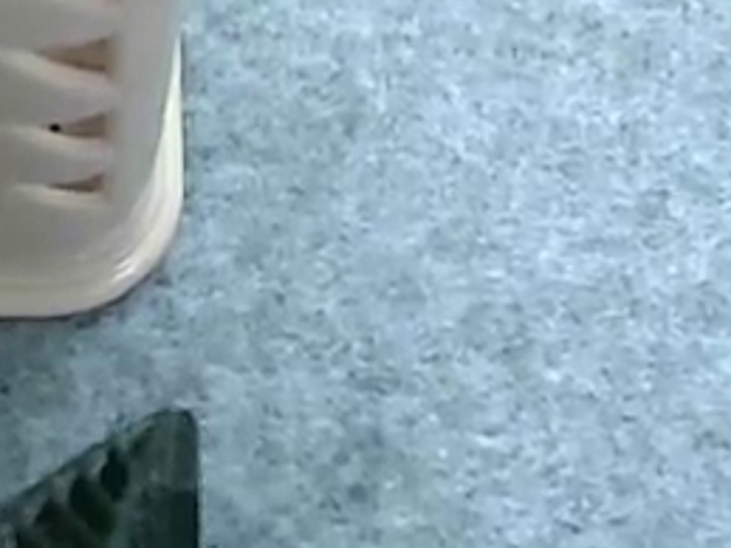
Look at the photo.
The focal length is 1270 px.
Input: So how far away from us is point x=444, y=216 in this picture?
[A] 77.0 centimetres
[B] 38.3 centimetres
[C] 154.7 centimetres
[D] 19.1 centimetres
Output: D
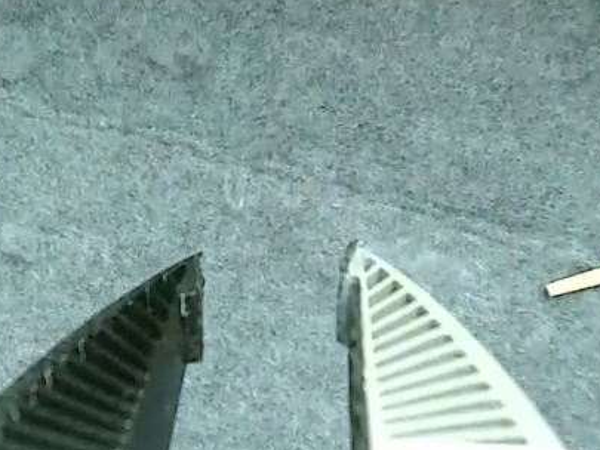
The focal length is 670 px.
Input: So how far away from us is point x=292, y=438 in this picture?
[A] 26.5 centimetres
[B] 13.8 centimetres
Output: A
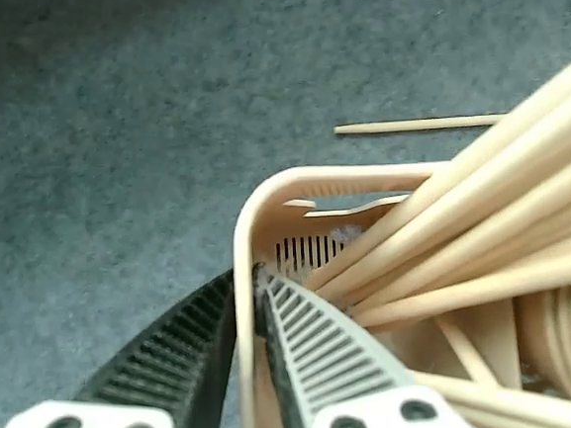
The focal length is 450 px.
Input: So how far away from us is point x=61, y=157 in this picture?
[A] 27.9 centimetres
[B] 15.5 centimetres
[C] 50.3 centimetres
Output: A
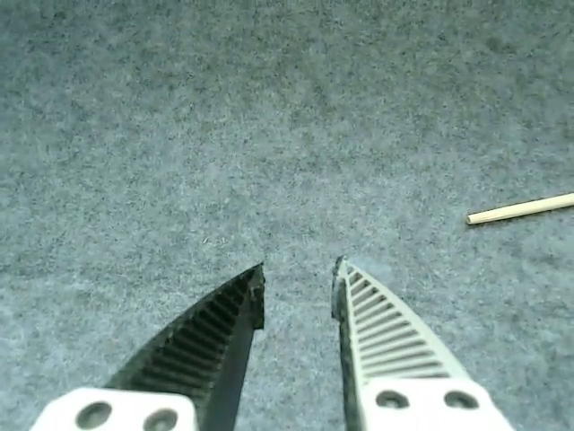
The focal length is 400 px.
Input: So how far away from us is point x=412, y=388 in this picture?
[A] 4.1 centimetres
[B] 7.7 centimetres
Output: B
